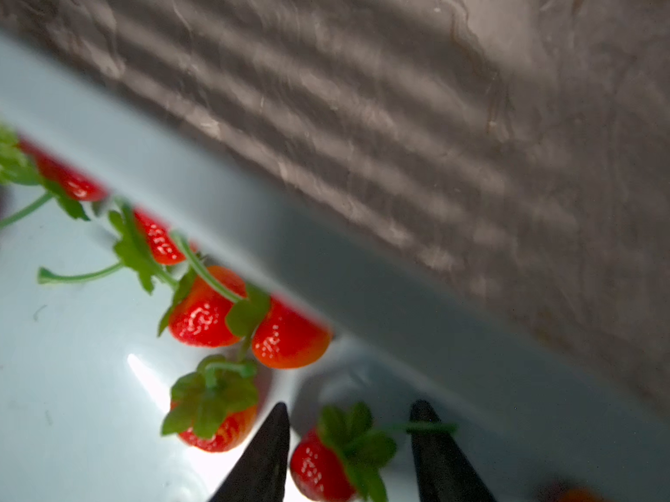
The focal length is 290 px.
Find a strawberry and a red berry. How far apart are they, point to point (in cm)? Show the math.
Strawberry: pixel (290, 342), depth ≈ 8.4 cm
Red berry: pixel (316, 468), depth ≈ 8.7 cm
Difference across the image ≈ 3.7 cm
Depth difference = 8.7 − 8.4 = 0.3 cm
Distance = √(difference across the image² + depth difference²) = √(3.7² + 0.3²) = 3.7 cm
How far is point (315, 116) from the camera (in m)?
0.102
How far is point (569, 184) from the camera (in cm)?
9.5
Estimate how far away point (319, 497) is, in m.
0.087
